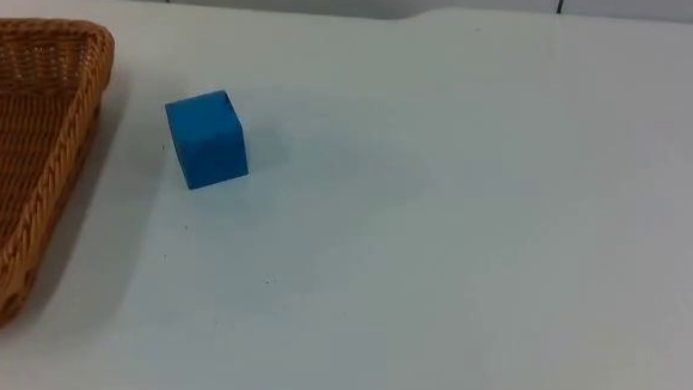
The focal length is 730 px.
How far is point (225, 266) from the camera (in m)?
0.520
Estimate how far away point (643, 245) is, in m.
0.516
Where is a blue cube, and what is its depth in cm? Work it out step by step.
Pixel: (206, 139)
Edge pixels: (197, 95), (220, 182)
Size in pixels = √((220 − 197)² + (182 − 95)²) = 90 px
Physical size ≈ 6.8 cm
Depth = focal length × physical size ÷ size in pixels = 730 × 6.8 ÷ 90 = 55.2 cm
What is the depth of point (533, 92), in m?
0.627
